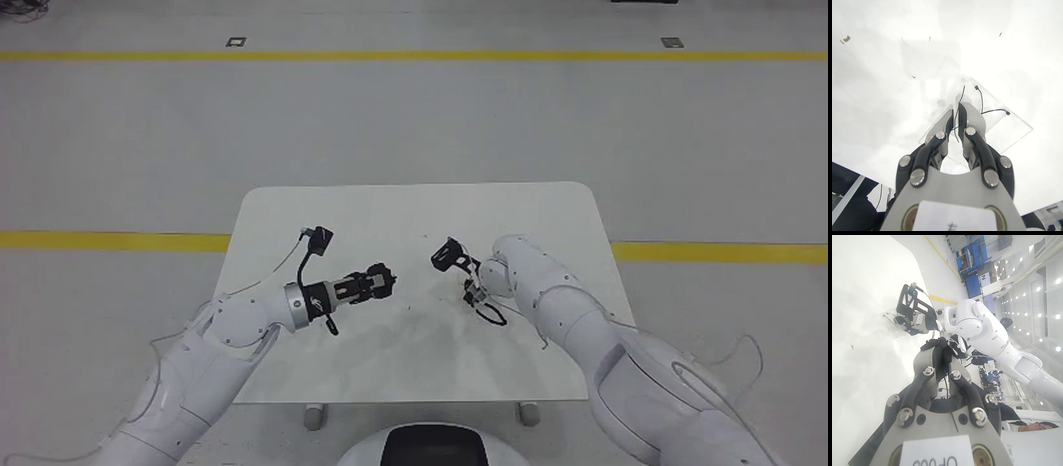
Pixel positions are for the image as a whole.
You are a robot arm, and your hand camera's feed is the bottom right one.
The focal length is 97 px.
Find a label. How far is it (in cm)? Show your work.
Position in the image: (936, 450)
Opposite edges: (901, 450), (971, 450)
Apparent size = 971 - 901 = 70 px
True size ≈ 3.5 cm
Depth = focal length × true size / apparent size = 97 × 3.5 / 70 = 4.8 cm
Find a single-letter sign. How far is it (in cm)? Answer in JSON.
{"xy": [983, 277], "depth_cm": 497.1}
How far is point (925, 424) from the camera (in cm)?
6.0
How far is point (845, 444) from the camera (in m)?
0.202
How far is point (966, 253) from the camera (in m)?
4.502
